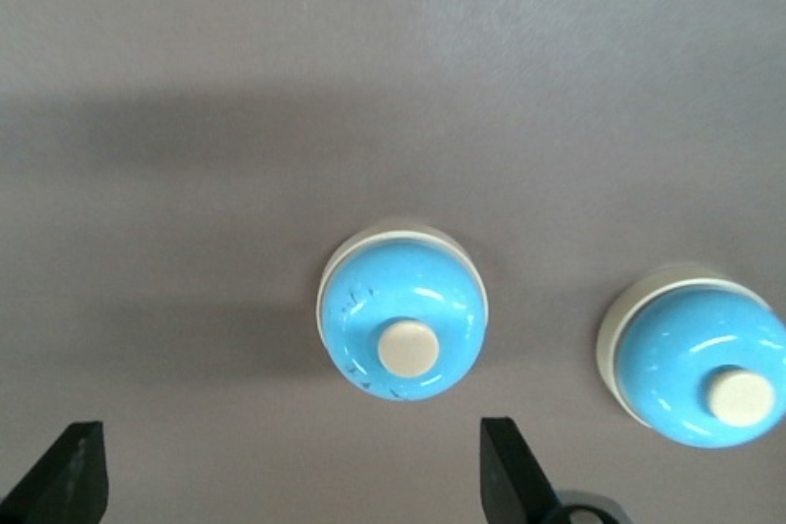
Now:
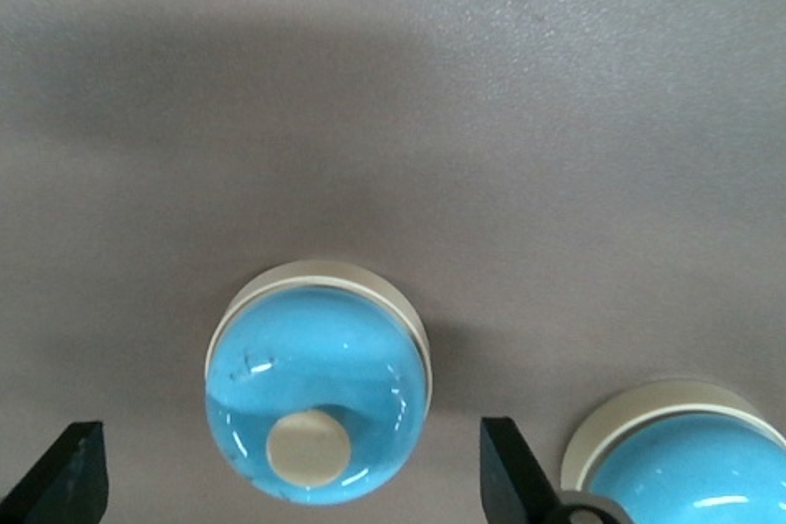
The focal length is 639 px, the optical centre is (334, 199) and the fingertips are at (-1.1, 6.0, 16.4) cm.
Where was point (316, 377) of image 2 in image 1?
[405, 299]
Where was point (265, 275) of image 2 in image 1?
[351, 239]
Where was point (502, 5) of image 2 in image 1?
[489, 14]
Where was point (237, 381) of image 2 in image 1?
[348, 312]
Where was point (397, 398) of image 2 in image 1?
[464, 308]
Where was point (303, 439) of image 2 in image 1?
[404, 343]
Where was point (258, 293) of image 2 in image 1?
[350, 251]
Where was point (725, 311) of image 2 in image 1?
[696, 208]
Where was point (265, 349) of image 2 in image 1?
[365, 286]
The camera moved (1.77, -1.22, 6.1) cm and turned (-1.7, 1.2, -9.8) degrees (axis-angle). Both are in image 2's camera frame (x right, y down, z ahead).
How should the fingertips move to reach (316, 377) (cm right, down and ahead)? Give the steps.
Same point in image 1: (405, 299)
Lens distortion: small
With the camera's turn undone = (405, 299) rotated by (1.7, -1.2, 9.8) degrees = (375, 289)
Disparity in y = 289 - 377 = -88 px
Pixels from centre = 289 - 199 = 90 px
Depth = (focal length * move down - pixels from centre * move ahead) / disparity = (639 * (-1.22) - 90 * 6.1) / (-88) = (-779.58 - 549) / (-88) = -1328.58 / (-88) = 15.1 cm
Right of the camera = (x - centre x) * depth / focal length = (316 - 334) * 15.1 / 639 = -0.4 cm
Down from the camera = (y - centre y) * depth / focal length = (377 - 199) * 15.1 / 639 = 4.2 cm
From the fingertips = (right, down, depth) - fingertips = (-0.4, 4.2, 15.1) - (-1.1, 6.0, 16.4) = (0.7, -1.8, -1.3) cm
If I closed now, would that point be between the fingertips? no
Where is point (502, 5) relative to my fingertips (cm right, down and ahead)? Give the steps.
Same point in image 1: (489, 14)
Lens distortion: small
With the camera's turn undone = (489, 14) rotated by (1.7, -1.2, 9.8) degrees = (507, 23)
Disparity in y = 23 - 5 = 18 px
Pixels from centre = 23 - 199 = -176 px
Depth = (focal length * move down - pixels from centre * move ahead) / disparity = (639 * (-1.22) - (-176) * 6.1) / 18 = (-779.58 - (-1073.6)) / 18 = 294.02 / 18 = 16.3 cm
Right of the camera = (x - centre x) * depth / focal length = (502 - 334) * 16.3 / 639 = 4.3 cm
Down from the camera = (y - centre y) * depth / focal length = (5 - 199) * 16.3 / 639 = -4.9 cm
From the fingertips = (right, down, depth) - fingertips = (4.3, -4.9, 16.3) - (-1.1, 6.0, 16.4) = (5.4, -10.9, -0.1) cm
If I closed now, would that point be between the fingertips? no
